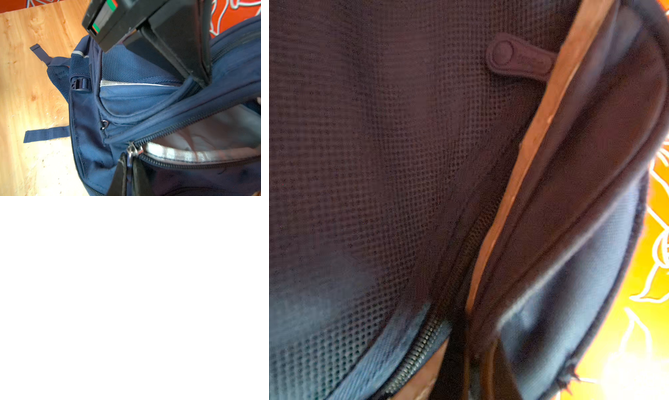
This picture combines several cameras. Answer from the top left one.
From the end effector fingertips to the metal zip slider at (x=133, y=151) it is 17 mm.
